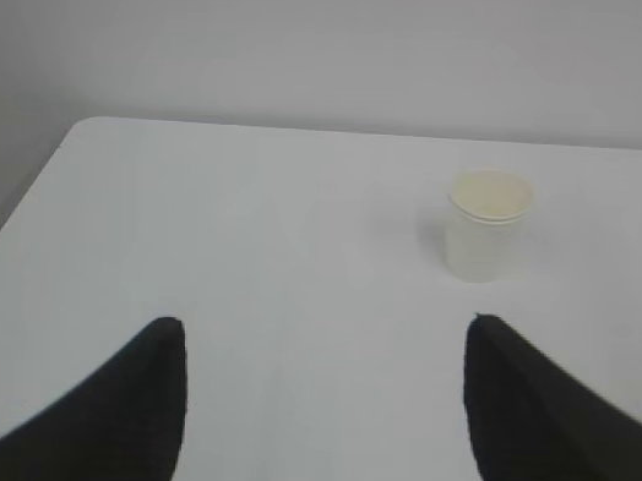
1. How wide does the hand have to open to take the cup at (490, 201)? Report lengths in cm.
5.9 centimetres, roughly.
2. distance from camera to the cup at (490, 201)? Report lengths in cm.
Around 53.7 centimetres.
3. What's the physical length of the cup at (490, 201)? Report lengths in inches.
Estimated 4.1 inches.
